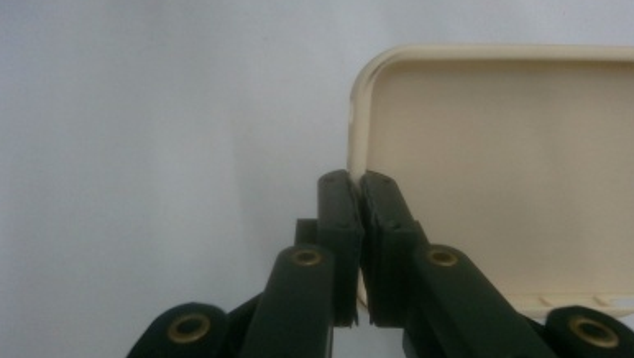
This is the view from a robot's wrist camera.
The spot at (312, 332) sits 5 centimeters from the camera.
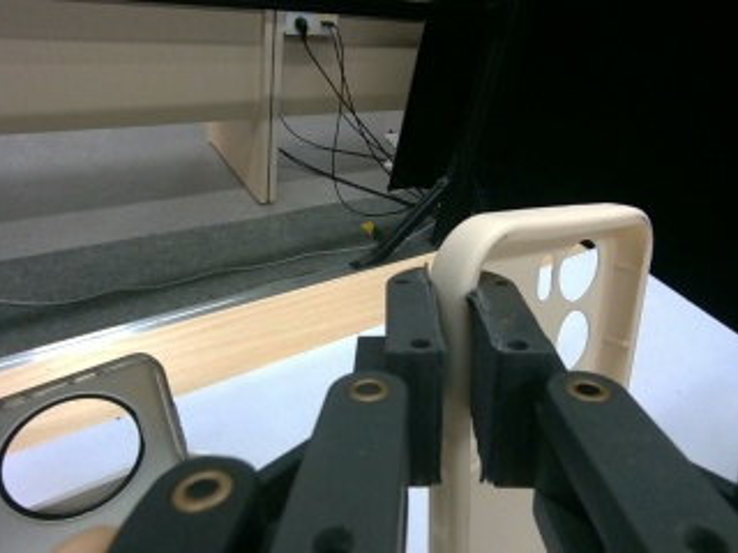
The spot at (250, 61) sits 156 centimeters from the camera.
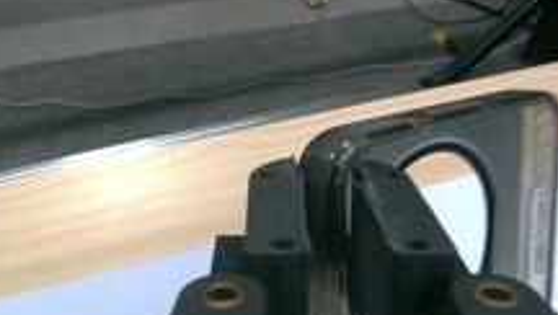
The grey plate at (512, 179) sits 12 centimeters from the camera.
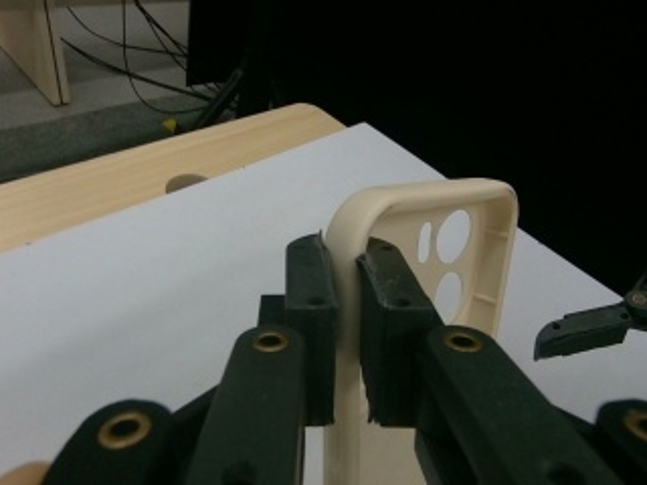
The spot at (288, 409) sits 6 centimeters from the camera.
